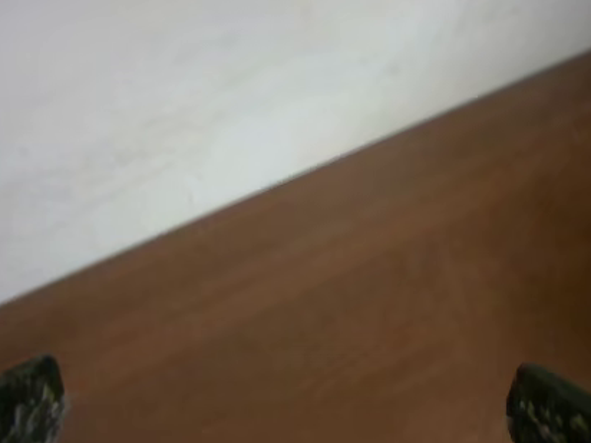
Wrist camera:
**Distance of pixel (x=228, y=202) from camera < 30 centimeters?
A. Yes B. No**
B

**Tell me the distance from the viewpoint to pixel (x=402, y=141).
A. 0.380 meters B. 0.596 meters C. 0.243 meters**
B

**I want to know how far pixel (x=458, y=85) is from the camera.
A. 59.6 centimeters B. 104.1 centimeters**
A

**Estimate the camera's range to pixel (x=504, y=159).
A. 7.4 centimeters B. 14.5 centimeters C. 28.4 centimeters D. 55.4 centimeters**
D

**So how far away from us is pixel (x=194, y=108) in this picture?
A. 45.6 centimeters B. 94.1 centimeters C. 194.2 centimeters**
A

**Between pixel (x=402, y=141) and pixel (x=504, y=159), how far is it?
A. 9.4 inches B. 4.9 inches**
B

